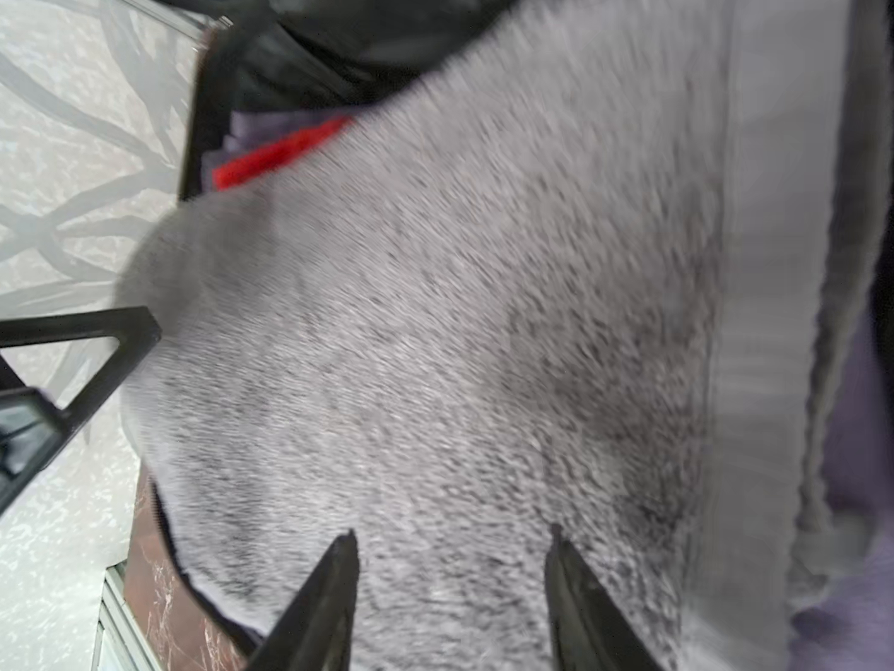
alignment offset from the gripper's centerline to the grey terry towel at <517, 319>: Right by 2.5 cm, up by 2.5 cm
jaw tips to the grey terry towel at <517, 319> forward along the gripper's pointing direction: 5.8 cm
